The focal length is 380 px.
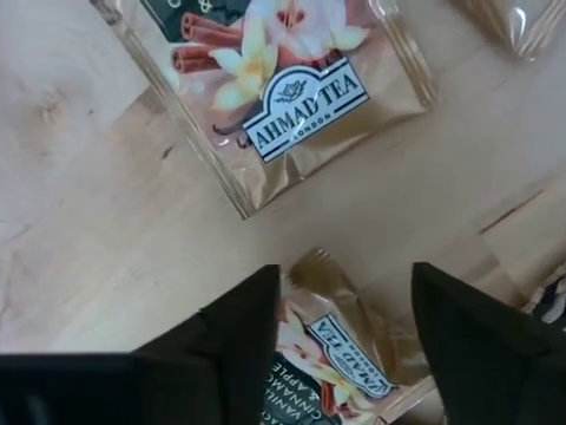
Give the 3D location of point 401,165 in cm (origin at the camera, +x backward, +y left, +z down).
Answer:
(-10.5, -3.3, -1.3)

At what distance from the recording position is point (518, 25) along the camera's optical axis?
3.46 inches

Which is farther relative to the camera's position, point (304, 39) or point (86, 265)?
point (86, 265)

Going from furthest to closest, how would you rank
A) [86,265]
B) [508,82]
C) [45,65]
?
[86,265] > [45,65] > [508,82]

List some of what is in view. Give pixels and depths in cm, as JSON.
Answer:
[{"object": "pale sachet", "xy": [329, 342], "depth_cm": 11.3}]

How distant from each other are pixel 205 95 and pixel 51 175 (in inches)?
2.29

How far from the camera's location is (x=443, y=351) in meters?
0.082

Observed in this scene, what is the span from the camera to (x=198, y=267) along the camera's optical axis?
0.417ft

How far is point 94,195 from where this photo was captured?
0.411ft

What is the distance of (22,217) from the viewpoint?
0.133m

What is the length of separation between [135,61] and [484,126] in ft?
0.318

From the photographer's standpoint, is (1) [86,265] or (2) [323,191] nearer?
(2) [323,191]

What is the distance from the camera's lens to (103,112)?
116 mm

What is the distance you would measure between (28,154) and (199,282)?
0.066 m

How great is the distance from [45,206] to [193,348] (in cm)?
9.5

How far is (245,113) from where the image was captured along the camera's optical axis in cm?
10.8

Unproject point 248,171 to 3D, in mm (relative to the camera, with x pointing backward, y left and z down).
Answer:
(-113, 10, -12)

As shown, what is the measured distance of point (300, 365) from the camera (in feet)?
0.425
